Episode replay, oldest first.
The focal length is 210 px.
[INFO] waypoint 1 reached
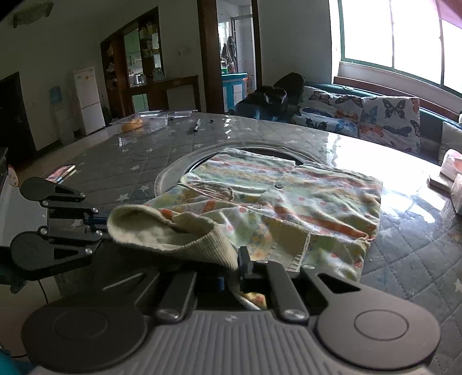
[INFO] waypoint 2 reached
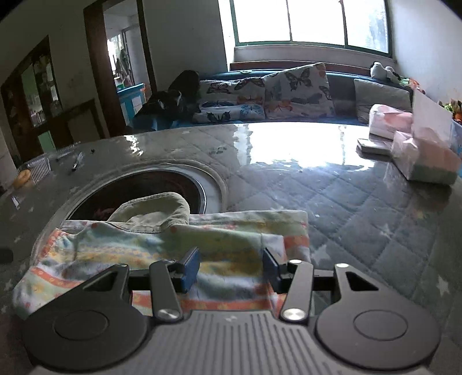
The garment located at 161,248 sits 19.4 cm from the camera.
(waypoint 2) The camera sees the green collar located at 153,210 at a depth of 24.9 cm.
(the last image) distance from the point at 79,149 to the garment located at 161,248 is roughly 62.8 cm
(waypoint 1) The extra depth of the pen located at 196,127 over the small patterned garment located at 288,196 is 30.9 cm.
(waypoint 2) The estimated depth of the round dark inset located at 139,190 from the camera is 31.7 cm.
